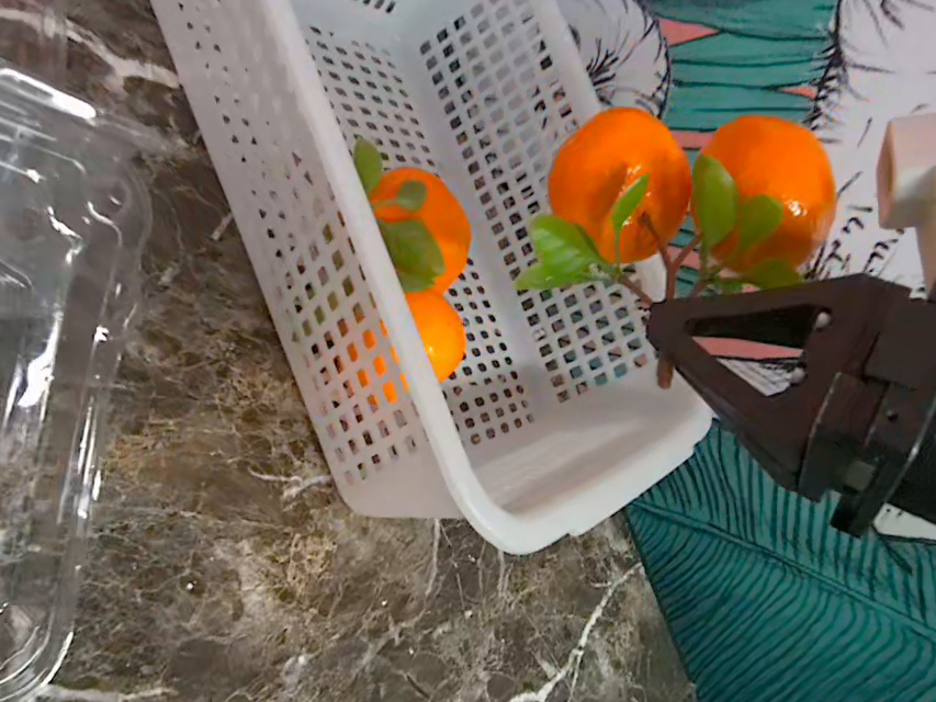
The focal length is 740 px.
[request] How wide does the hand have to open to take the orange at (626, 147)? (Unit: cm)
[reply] 5.4 centimetres
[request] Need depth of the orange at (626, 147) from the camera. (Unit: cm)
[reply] 28.5 centimetres
